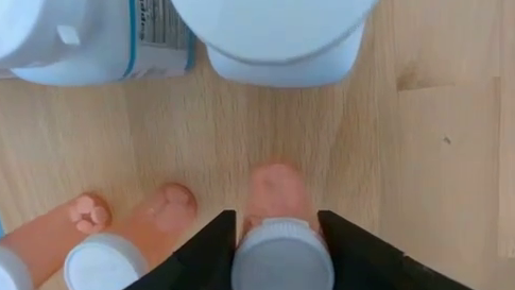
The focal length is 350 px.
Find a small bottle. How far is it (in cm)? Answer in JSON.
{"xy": [118, 255], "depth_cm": 10.9}
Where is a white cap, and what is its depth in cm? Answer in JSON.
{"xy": [284, 270], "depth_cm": 8.4}
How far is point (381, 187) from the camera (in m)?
0.193
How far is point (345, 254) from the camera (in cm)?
8.4
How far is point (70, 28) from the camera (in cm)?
7.4
